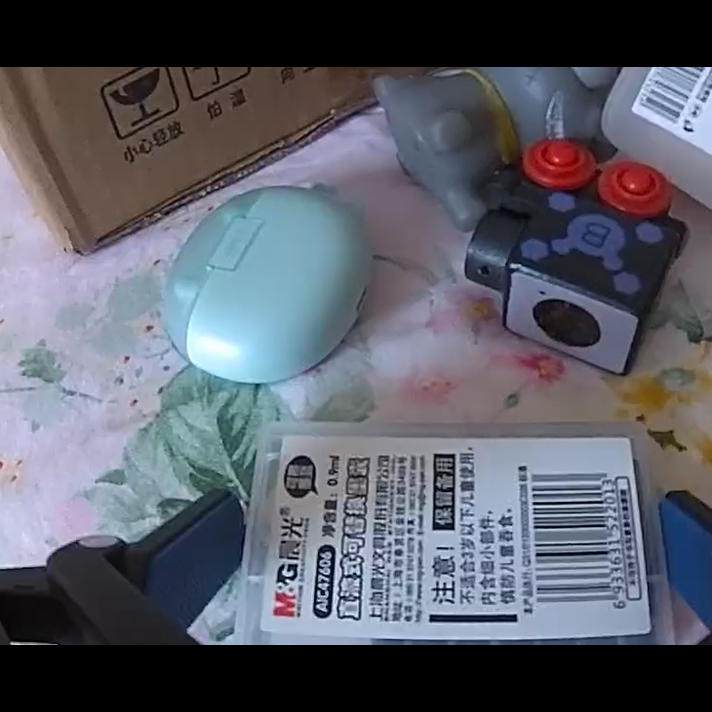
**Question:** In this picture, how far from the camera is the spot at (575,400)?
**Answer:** 17.0 centimeters

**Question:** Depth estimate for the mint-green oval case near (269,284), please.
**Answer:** 17.4 centimeters

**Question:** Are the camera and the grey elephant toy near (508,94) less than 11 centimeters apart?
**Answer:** no

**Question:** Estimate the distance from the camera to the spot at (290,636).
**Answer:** 13.4 centimeters

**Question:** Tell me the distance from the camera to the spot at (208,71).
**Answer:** 19.4 centimeters

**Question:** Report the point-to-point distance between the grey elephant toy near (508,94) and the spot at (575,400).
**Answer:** 8.4 centimeters

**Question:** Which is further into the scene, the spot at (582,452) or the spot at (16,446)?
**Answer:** the spot at (16,446)

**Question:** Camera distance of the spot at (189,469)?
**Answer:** 17.0 centimeters

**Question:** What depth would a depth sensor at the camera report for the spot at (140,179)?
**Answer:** 20.6 centimeters

